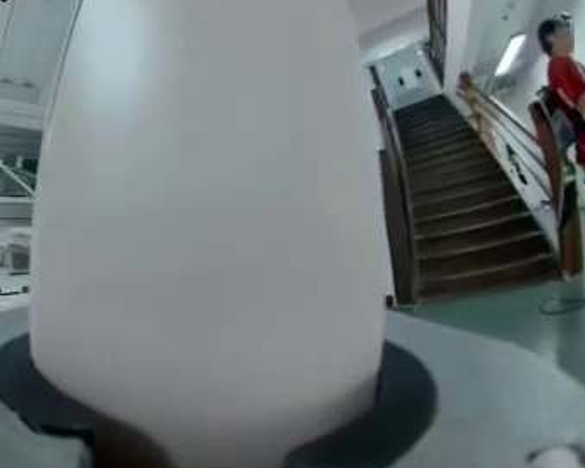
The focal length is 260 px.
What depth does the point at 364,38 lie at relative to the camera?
5670 millimetres

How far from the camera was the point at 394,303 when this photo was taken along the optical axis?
2.369 meters

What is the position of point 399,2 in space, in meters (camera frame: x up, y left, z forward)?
(5.187, -3.033, 4.828)

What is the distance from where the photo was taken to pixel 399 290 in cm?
234.5

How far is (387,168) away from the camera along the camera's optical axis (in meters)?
2.263

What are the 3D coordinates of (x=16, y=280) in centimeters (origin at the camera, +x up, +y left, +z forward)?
(-37.6, 142.9, 94.3)

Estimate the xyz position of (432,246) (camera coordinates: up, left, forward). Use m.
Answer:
(-0.162, -1.383, 2.658)

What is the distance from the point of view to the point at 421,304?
225.5cm

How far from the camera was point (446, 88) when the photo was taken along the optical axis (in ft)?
15.532

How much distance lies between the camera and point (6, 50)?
0.937 m

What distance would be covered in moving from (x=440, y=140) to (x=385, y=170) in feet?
7.955

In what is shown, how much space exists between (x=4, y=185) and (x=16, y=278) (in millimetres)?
535

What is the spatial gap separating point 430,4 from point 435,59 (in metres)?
1.726

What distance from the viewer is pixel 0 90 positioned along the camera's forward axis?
1249 millimetres

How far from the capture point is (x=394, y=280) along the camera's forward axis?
235.7 centimetres

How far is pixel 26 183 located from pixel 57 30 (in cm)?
144.2
